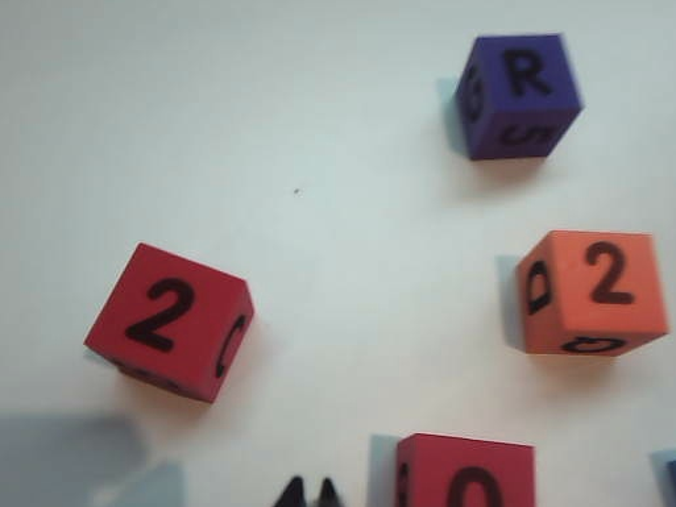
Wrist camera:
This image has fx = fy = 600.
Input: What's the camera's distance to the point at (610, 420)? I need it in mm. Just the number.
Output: 301
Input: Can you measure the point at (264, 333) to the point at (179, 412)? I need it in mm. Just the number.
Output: 55
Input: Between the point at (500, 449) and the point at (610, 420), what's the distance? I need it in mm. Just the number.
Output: 93
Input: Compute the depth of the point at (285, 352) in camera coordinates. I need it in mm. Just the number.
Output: 306
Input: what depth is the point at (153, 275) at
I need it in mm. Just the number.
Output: 265
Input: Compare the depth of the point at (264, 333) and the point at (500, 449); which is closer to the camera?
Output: point at (500, 449)
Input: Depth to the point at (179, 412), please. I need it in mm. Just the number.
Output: 292
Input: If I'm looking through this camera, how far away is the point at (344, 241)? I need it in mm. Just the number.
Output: 331
